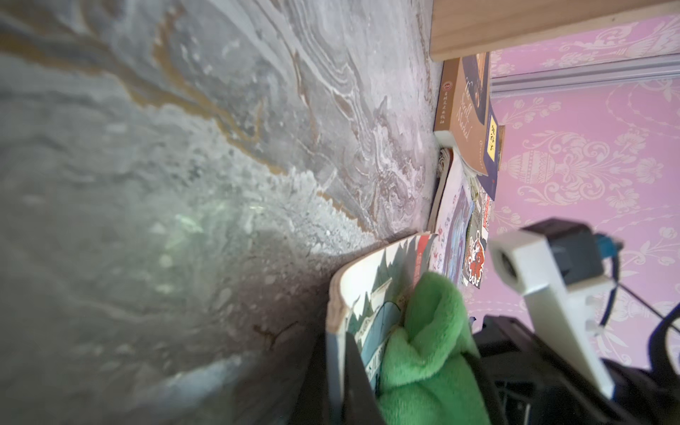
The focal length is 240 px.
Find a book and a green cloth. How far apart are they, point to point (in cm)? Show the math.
Book: at (461, 117), depth ≈ 23.4 cm
Green cloth: at (428, 384), depth ≈ 15.4 cm
Offset in the image plane ≈ 20.1 cm
Depth offset = 23.4 − 15.4 = 8.0 cm
Straight-line distance = √(offset in the image plane² + depth offset²) = √(20.1² + 8.0²) = 21.6 cm
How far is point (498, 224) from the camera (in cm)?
65.3
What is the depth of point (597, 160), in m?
0.554
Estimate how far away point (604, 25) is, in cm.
13.4
